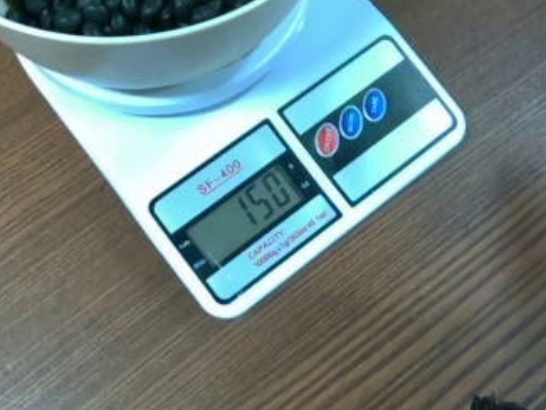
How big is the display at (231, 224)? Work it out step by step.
Real size ≈ 5.1 cm
Edges: (200, 249), (291, 179)
Apparent size = √((291 − 200)² + (249 − 179)²) = 115 px
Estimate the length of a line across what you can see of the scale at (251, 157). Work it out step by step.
Real size ≈ 15.0 cm
Edges: (119, 195), (372, 5)
Apparent size = √((372 − 119)² + (195 − 5)²) = 316 px
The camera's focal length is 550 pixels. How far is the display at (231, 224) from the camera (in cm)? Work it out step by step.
Distance from the camera = focal length × real size ÷ apparent size = 550 × 5.1 ÷ 115 = 24.4 cm
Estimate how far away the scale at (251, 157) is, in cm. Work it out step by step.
Distance from the camera = focal length × real size ÷ apparent size = 550 × 15.0 ÷ 316 = 26.1 cm
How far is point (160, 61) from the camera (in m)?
0.184
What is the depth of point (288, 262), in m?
0.238
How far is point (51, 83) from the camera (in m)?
0.249
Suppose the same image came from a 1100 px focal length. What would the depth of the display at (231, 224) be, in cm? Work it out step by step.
Distance from the camera = focal length × real size ÷ apparent size = 1100 × 5.1 ÷ 115 = 48.8 cm
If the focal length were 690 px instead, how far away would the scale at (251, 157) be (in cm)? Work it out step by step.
Distance from the camera = focal length × real size ÷ apparent size = 690 × 15.0 ÷ 316 = 32.8 cm
